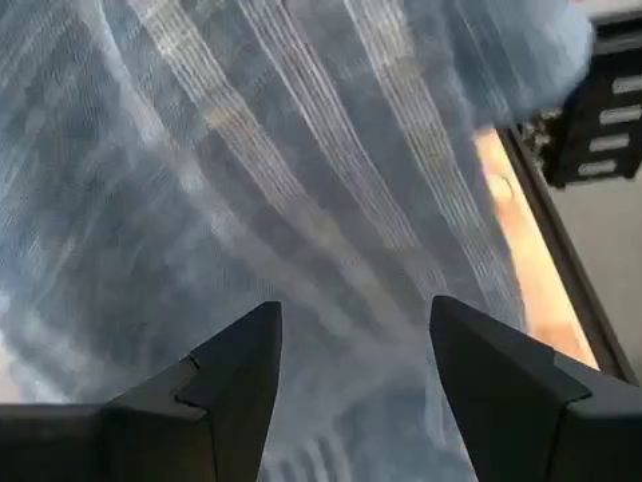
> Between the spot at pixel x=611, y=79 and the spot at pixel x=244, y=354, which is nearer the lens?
The spot at pixel x=244, y=354
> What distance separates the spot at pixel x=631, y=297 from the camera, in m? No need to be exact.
1.01 m
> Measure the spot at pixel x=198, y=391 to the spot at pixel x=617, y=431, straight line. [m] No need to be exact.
0.05 m
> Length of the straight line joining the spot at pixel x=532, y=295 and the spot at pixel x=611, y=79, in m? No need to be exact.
0.31 m
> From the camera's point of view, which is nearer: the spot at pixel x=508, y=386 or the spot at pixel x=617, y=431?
The spot at pixel x=617, y=431
